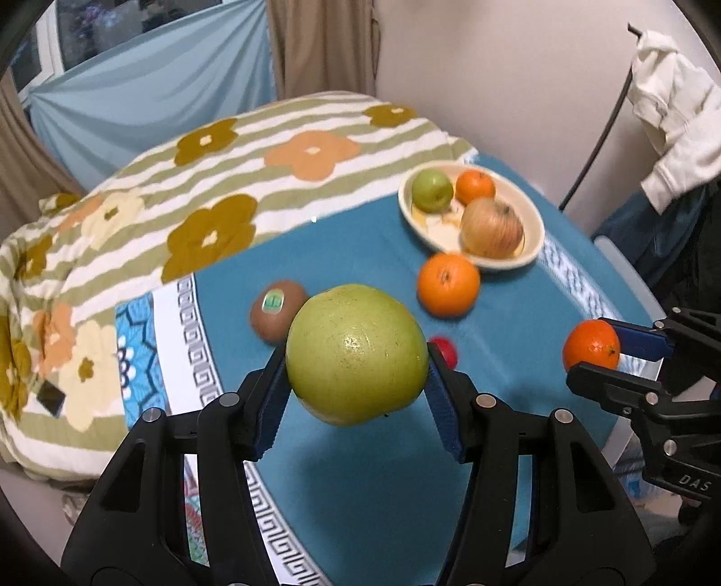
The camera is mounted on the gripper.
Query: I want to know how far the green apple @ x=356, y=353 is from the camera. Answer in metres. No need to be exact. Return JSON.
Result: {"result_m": 0.08}
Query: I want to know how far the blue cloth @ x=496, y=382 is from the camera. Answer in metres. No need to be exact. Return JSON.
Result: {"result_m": 0.22}
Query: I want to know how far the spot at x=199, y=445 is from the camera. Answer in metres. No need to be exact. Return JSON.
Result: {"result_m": 0.05}
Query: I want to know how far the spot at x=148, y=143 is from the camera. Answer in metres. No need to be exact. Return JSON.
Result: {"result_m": 0.98}
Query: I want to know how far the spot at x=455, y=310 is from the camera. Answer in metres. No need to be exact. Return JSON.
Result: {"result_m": 0.24}
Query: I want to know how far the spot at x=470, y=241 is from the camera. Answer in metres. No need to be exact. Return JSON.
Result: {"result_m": 0.28}
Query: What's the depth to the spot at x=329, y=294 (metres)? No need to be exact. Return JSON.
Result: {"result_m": 0.10}
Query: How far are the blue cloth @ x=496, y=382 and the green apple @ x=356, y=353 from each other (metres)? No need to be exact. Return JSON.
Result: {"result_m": 0.21}
